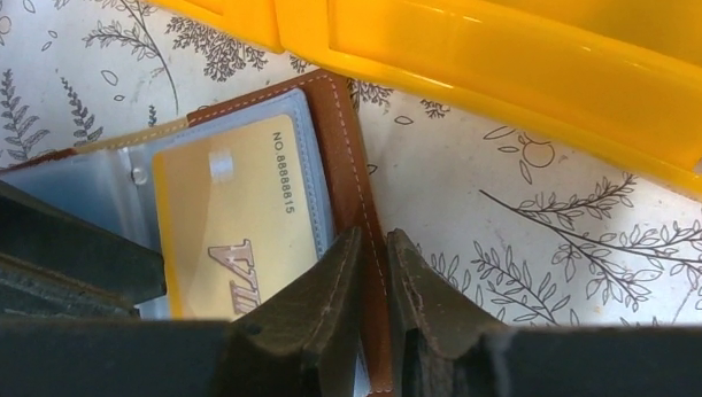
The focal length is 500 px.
closer to camera: the spot at (337,302) or the spot at (359,124)?
In the comparison between the spot at (337,302) and the spot at (359,124), the closer to the camera is the spot at (337,302).

I need to know: is the spot at (378,239) over 11 cm from the camera?
yes

Guess how far the spot at (481,285) is from the lens. Use cm. No need to be exact.
The range from the camera to the spot at (481,285) is 15 cm.

What distance is the spot at (382,216) from the camera at, in cm? No need to be exact.
The depth of the spot at (382,216) is 16 cm.

